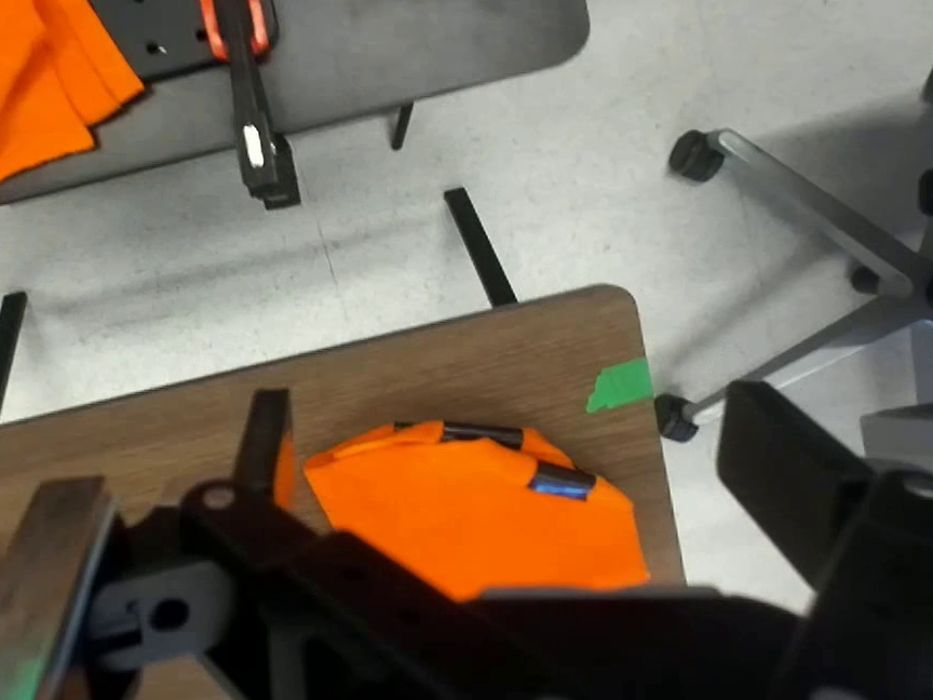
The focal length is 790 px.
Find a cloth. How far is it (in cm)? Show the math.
Pixel: (476, 503)
Edge pixels: (327, 519), (628, 497)
Size in the image = √((628 − 327)² + (519 − 497)²) = 302 px
Physical size ≈ 18.4 cm
Distance = focal length × physical size ÷ size in the image = 790 × 18.4 ÷ 302 = 48.1 cm
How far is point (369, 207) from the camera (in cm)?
120.1
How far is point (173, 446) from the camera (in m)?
0.478
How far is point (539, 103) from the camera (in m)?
1.180
